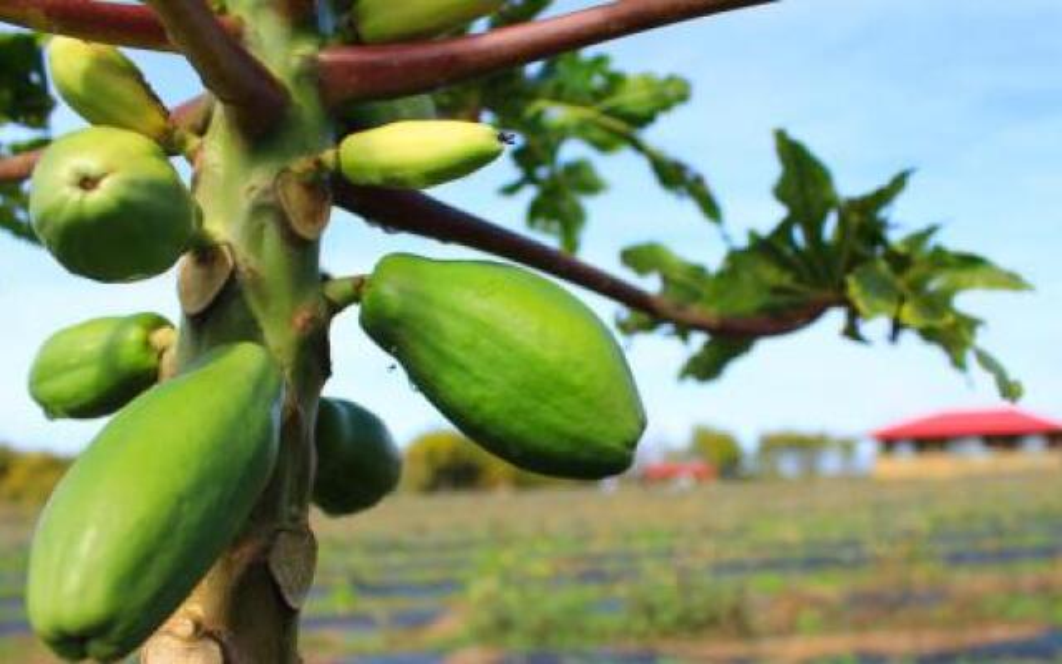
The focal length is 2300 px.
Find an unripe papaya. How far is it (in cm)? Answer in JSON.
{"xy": [510, 361], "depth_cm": 132.0}
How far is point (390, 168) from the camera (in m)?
1.316
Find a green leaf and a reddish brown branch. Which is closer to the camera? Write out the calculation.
Green leaf: pixel (574, 120), depth ~ 230.6 cm
Reddish brown branch: pixel (550, 261), depth ~ 157.0 cm
Compare the depths: 157.0 < 230.6
Closer: reddish brown branch
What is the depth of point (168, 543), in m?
1.188
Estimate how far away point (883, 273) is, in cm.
192.9
